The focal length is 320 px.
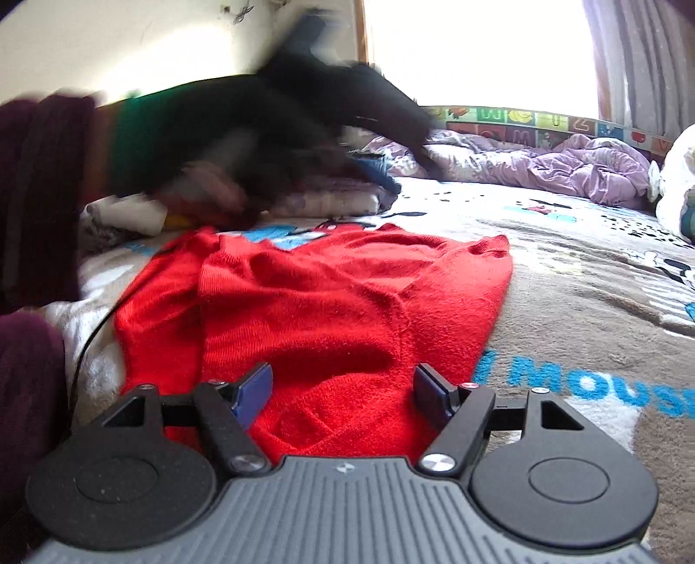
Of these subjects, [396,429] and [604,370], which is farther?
[604,370]

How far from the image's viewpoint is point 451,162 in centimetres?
132.6

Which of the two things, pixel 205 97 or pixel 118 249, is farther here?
pixel 118 249

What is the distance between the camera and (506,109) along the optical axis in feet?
4.42

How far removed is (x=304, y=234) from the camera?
0.44 m

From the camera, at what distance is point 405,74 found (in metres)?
1.65

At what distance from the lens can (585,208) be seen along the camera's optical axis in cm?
72.9

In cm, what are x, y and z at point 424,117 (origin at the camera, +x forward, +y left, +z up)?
(19.2, -5.5, 11.9)

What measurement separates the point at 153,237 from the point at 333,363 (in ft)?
1.69

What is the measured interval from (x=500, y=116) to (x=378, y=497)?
184.8 cm

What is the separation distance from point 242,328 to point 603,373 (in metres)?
0.22

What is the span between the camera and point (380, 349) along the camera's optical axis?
156 mm

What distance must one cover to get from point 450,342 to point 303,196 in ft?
1.50

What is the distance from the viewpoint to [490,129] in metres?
1.44

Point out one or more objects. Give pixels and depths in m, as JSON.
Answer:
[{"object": "whole red sweater", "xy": [329, 299], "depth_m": 0.206}, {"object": "cartoon blanket", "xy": [586, 277], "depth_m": 0.272}]

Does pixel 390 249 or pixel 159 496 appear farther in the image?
pixel 390 249

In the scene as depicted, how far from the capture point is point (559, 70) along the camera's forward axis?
1148 millimetres

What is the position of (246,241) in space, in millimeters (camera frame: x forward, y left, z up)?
(360, 113, 61)
